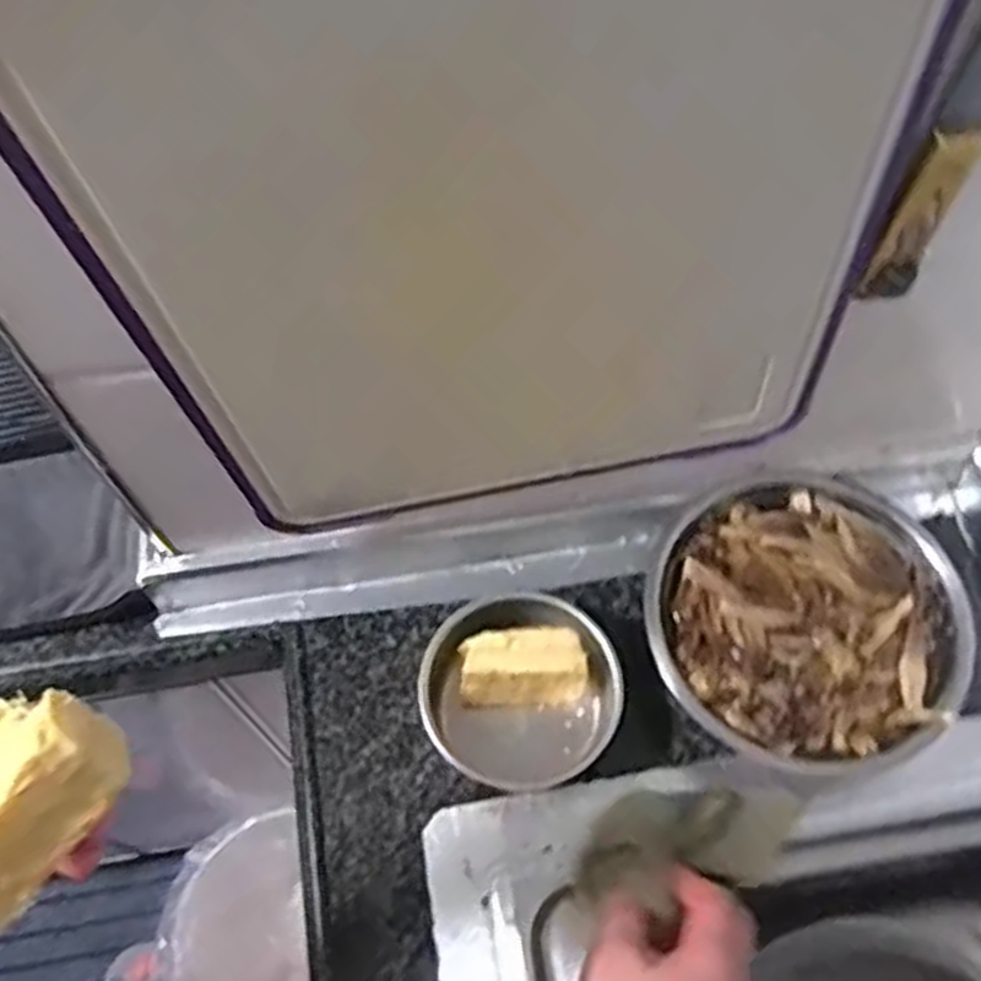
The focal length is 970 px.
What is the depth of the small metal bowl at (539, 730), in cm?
57.9
